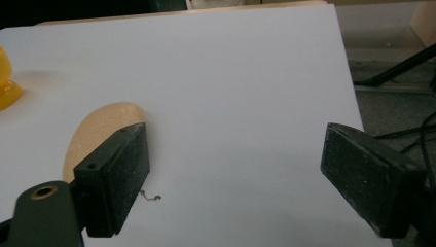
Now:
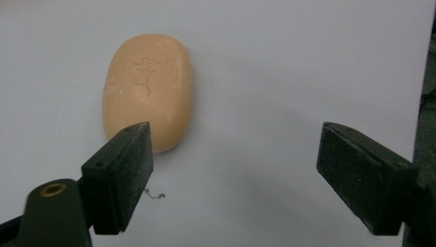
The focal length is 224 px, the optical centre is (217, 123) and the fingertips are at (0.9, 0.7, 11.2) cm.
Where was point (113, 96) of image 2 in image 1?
[73, 151]
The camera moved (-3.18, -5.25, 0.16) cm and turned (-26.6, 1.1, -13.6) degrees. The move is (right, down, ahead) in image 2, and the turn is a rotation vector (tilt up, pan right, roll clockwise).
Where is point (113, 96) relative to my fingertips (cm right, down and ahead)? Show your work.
In image 1: (73, 151)
Lens distortion: small
Corrected for the turn = (73, 151) rotated by (26.6, -1.1, 13.6) degrees = (64, 4)
Shift in y = 4 - 96 = -92 px
Pixels from centre = 4 - 123 = -119 px
Depth = (focal length × move down - pixels from centre × move ahead) / shift = (224 × (-5.25) - (-119) × 0.16) / (-92) = (-1176 - (-19.04)) / (-92) = -1156.96 / (-92) = 12.6 cm
Right of the camera = (x - centre x) × depth / focal length = (113 - 217) × 12.6 / 224 = -5.8 cm
Down from the camera = (y - centre y) × depth / focal length = (96 - 123) × 12.6 / 224 = -1.5 cm
Offset = (right, down, depth) - fingertips = (-5.8, -1.5, 12.6) - (0.9, 0.7, 11.2) = (-6.7, -2.2, 1.4) cm
Between the fingers? no
